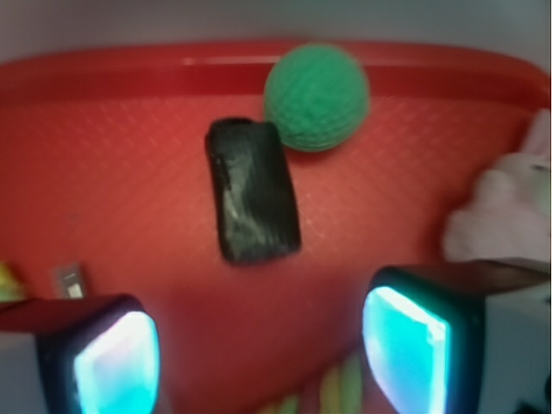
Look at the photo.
What gripper opening do I need for the green ball at x=318, y=97 in cm?
3.7 cm
What depth does the camera see the black box at x=252, y=192 at in cm?
8.0 cm
i need the depth for the green ball at x=318, y=97
In cm, please.
9.4 cm
